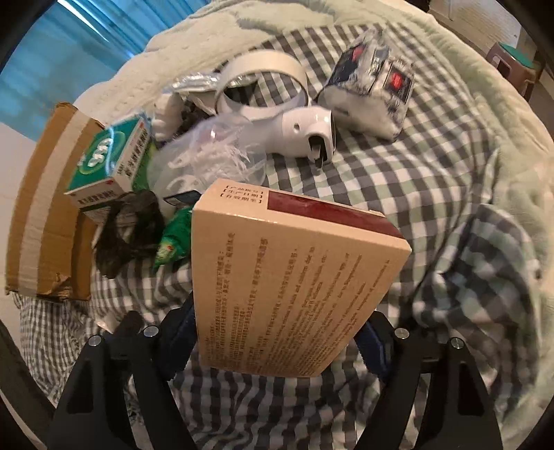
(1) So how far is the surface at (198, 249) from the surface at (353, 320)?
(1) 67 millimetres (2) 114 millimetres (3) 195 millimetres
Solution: 1
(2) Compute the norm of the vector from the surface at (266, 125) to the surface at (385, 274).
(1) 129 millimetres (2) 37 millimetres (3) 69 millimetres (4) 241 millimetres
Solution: 1
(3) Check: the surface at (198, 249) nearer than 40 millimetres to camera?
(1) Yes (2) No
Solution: 2
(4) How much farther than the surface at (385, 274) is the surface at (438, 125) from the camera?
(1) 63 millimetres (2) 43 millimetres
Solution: 1
